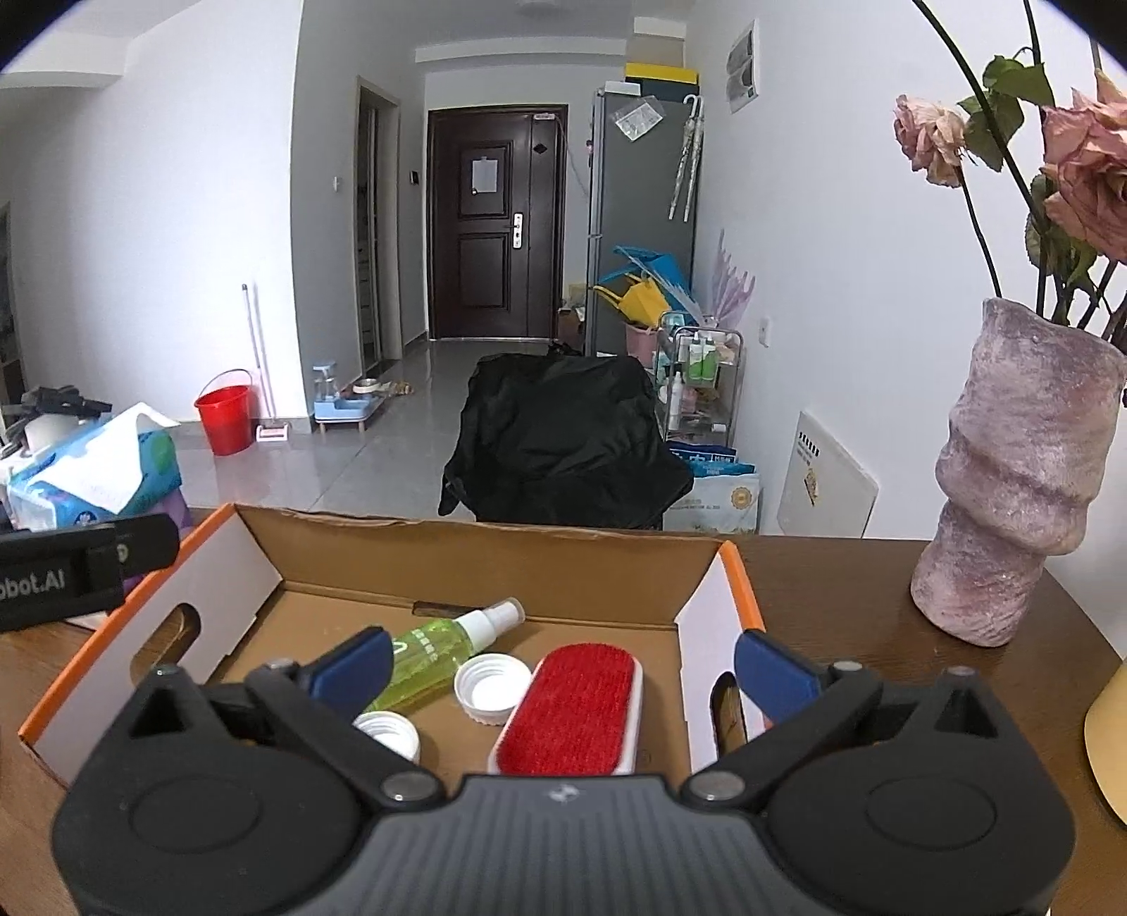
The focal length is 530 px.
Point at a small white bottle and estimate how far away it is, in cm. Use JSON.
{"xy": [678, 382], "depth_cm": 178.0}
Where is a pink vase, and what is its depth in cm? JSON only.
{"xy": [972, 564], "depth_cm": 29.1}
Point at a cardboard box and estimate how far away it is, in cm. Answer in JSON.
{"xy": [260, 583], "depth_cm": 31.8}
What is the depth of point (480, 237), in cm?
400.2
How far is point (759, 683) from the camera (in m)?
0.117
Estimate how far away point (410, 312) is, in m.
3.991
